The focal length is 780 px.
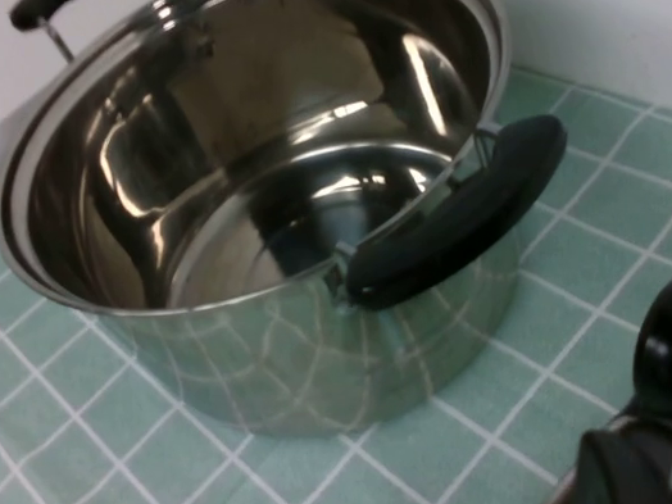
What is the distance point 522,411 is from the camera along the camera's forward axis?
0.344 meters

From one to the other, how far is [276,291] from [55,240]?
154 mm

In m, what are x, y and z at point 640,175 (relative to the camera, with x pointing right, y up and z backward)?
(0.158, 0.040, -0.405)

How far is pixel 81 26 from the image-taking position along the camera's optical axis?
713 millimetres

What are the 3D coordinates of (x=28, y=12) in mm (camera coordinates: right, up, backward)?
(-161, 126, -421)

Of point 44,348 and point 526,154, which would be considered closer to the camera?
point 526,154

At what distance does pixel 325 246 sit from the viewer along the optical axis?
44.9cm

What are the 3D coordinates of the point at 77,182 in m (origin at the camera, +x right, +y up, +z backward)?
(-0.134, 0.036, -0.409)

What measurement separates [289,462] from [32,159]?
0.191 metres

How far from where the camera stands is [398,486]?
0.340m

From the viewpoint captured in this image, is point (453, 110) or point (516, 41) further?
point (516, 41)

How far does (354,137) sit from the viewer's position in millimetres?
471

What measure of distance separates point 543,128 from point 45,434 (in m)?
0.318

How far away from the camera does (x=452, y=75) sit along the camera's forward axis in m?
0.398

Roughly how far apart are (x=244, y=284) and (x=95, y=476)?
5.12 inches

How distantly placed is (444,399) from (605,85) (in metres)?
0.211

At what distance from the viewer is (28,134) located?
394mm

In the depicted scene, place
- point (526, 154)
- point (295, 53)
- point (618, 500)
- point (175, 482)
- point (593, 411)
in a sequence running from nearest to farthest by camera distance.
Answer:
point (618, 500), point (526, 154), point (593, 411), point (175, 482), point (295, 53)

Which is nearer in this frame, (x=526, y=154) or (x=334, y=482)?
(x=526, y=154)

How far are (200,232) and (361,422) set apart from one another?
0.588ft

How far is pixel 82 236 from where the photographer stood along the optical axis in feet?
1.321

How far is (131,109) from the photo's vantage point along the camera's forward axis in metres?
0.438

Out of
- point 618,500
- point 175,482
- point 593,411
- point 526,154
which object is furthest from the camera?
point 175,482
